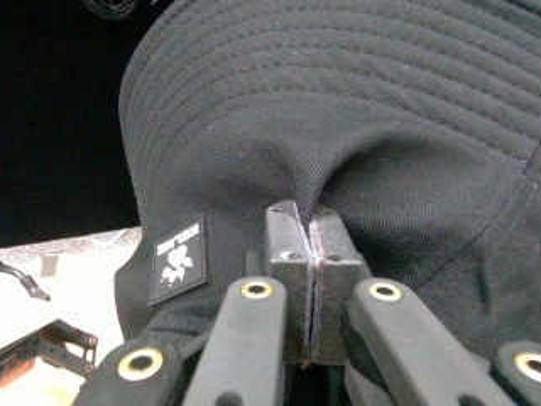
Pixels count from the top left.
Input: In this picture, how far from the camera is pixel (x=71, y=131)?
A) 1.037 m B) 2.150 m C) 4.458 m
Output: A)
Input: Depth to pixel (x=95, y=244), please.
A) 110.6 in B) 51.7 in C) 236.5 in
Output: B)
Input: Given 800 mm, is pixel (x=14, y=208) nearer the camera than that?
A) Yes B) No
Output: B)
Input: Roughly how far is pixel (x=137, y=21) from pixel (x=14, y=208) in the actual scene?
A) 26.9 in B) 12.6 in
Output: A)
